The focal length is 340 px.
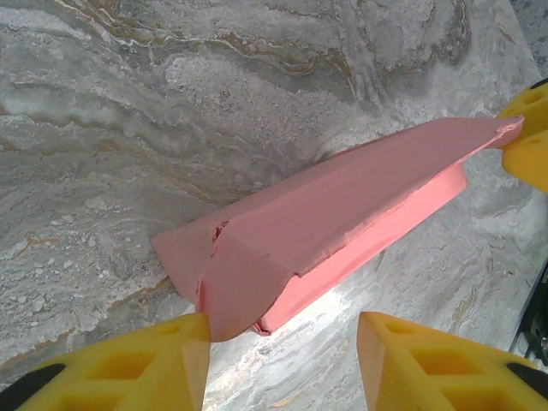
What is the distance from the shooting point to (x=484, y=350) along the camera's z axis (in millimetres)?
68

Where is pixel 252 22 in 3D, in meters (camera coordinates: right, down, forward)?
(-0.020, -0.140, 0.255)

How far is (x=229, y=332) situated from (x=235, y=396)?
140 mm

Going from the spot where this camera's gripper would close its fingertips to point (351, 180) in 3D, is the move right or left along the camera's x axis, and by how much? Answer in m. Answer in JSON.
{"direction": "right", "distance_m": 0.028}

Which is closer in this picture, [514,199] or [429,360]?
[429,360]

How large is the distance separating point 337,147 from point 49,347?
0.771ft

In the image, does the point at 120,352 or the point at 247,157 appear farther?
the point at 247,157

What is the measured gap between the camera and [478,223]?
1.234 ft

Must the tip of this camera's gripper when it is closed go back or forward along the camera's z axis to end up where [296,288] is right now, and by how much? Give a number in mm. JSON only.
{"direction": "forward", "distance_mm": 33}

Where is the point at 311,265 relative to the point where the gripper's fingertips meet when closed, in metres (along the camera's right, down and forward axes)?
(0.007, -0.020, -0.005)

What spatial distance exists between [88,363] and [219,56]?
220 mm

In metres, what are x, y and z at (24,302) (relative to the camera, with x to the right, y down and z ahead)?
(-0.125, 0.048, 0.164)

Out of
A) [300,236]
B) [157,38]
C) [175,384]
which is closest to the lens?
[175,384]

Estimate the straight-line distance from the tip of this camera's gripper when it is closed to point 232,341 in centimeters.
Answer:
13.7

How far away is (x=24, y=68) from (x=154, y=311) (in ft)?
0.491

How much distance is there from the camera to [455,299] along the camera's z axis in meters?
0.338

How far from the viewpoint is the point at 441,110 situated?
368mm

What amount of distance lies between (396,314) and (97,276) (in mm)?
237

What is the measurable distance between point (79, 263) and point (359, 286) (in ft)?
0.660

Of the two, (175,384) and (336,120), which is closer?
(175,384)

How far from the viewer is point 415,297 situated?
308 mm

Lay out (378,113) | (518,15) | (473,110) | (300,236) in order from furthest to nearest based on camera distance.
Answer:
(518,15), (473,110), (378,113), (300,236)

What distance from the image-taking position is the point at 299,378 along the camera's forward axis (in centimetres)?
23.6

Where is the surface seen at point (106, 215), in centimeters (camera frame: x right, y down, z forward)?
(-9.6, 0.5, 18.8)

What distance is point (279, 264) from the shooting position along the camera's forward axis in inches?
3.59

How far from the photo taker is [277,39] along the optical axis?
0.871ft

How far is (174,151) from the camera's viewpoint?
0.696 ft
